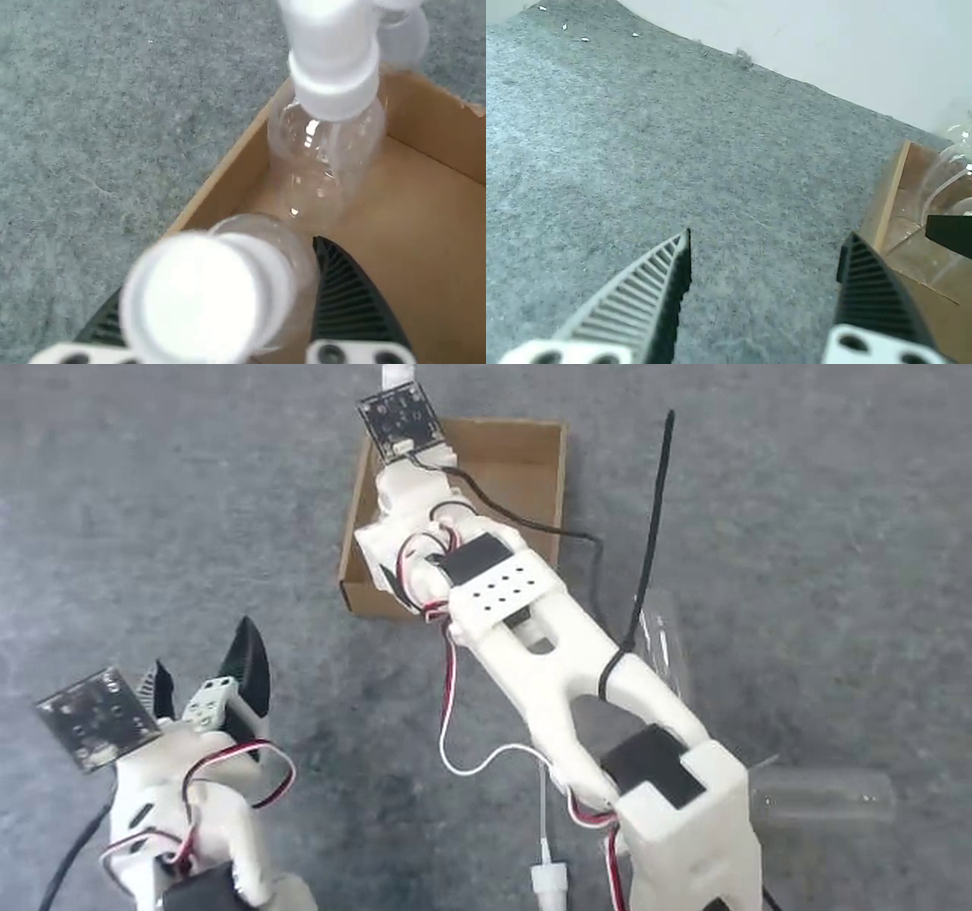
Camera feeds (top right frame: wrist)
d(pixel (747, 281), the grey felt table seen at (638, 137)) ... 19.1 centimeters
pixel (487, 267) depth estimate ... 24.9 centimeters
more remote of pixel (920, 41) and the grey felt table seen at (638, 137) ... Pixel (920, 41)
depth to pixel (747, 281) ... 28.1 centimeters
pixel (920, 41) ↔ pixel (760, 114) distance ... 22.3 centimeters
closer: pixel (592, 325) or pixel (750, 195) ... Pixel (592, 325)
